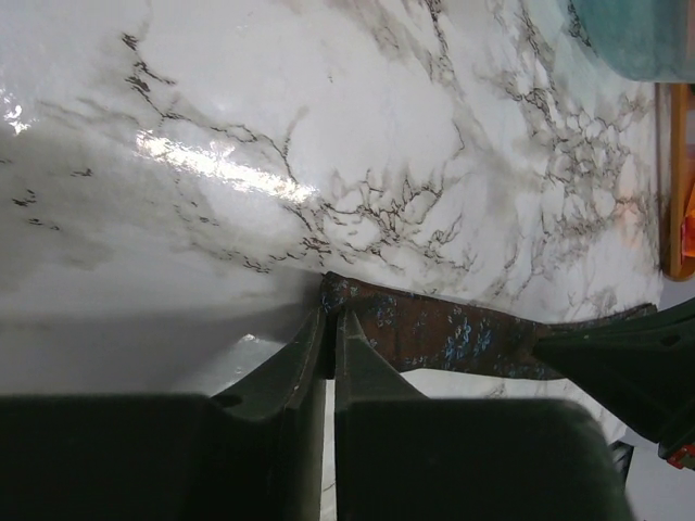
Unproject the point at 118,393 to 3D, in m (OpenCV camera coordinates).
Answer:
(-0.066, 0.037, 0.121)

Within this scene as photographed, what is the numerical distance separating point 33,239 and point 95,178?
0.020 metres

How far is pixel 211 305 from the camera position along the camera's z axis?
13.5 centimetres

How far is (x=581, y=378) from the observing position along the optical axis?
26.2 centimetres

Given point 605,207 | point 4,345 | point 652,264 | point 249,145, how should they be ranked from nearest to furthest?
point 4,345 → point 249,145 → point 605,207 → point 652,264

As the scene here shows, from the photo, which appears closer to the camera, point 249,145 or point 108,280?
point 108,280

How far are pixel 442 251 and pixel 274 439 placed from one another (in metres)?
0.183

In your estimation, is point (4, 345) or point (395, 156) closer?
point (4, 345)

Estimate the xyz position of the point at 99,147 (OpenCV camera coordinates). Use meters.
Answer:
(-0.063, -0.030, 0.106)

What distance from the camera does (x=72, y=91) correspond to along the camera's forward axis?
100 mm

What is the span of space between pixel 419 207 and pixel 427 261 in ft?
0.094

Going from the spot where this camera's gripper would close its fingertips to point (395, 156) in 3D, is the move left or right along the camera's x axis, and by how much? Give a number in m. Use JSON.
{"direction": "right", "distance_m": 0.026}

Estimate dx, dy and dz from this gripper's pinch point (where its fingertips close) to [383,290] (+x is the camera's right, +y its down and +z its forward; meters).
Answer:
(0.021, -0.008, 0.041)

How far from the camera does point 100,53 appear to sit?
0.335ft

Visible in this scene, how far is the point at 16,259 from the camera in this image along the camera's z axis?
9.8cm

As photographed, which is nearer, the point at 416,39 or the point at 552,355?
the point at 416,39

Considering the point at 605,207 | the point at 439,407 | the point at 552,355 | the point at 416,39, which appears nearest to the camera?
the point at 439,407

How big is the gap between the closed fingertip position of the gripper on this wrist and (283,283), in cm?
2.2

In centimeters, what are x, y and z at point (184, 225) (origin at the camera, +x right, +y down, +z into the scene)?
(-4.9, -1.2, 12.5)

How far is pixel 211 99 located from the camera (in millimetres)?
123

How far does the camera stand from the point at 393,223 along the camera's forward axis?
0.624 ft

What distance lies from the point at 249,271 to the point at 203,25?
0.074 metres

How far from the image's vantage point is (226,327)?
0.141 m

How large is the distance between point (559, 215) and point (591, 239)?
89mm

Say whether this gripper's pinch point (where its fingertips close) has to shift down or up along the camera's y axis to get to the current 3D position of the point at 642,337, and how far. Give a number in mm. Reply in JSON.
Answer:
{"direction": "down", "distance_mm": 21}

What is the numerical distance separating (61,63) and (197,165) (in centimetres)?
3.9

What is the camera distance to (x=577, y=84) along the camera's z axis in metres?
0.303
